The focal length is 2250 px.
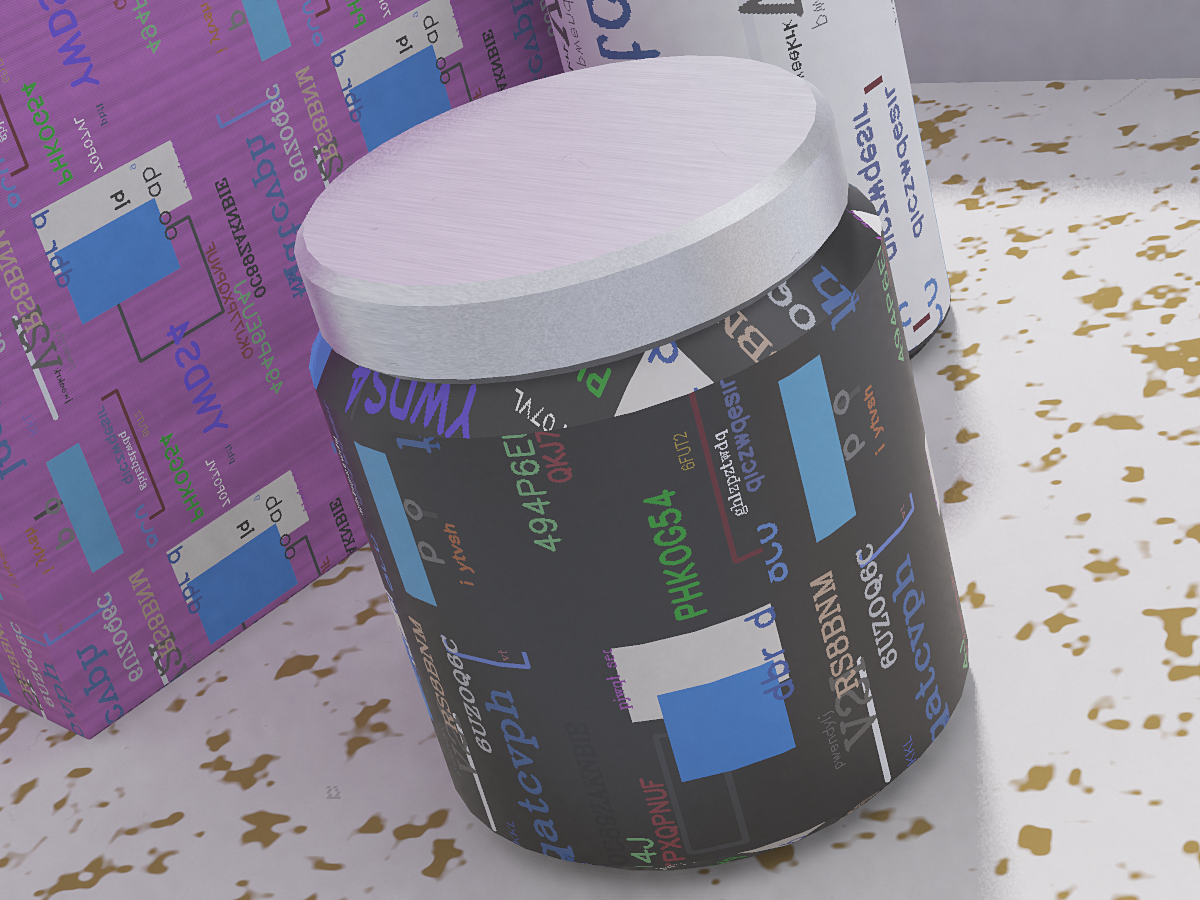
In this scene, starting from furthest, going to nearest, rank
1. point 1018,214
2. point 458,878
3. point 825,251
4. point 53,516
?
1. point 1018,214
2. point 53,516
3. point 458,878
4. point 825,251

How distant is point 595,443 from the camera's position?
11.56 inches

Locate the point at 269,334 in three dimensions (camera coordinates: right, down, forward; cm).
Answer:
(-6.2, -2.2, 42.0)

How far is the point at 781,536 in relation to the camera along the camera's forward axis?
30.6 cm

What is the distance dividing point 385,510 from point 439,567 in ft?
0.04

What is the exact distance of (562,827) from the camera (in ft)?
1.08

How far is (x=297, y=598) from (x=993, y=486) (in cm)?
13.5

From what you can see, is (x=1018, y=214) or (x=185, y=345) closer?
(x=185, y=345)

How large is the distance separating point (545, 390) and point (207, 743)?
5.31 inches

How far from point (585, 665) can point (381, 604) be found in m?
0.12

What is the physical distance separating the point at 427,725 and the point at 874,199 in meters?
0.14

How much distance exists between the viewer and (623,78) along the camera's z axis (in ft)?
1.13

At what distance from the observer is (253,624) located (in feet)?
1.41

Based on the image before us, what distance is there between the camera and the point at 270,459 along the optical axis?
42.5 centimetres

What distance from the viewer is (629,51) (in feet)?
1.37

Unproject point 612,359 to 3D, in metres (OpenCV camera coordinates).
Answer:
(0.002, -0.012, 0.293)

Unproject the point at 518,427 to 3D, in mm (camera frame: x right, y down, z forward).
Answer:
(-11, -3, 294)

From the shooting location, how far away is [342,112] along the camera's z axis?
423 mm

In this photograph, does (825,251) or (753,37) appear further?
(753,37)

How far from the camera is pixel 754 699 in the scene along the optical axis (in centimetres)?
31.5

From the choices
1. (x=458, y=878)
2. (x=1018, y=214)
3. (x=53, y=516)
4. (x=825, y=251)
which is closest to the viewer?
(x=825, y=251)

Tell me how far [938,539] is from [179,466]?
5.81 inches

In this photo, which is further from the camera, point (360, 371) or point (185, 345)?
point (185, 345)
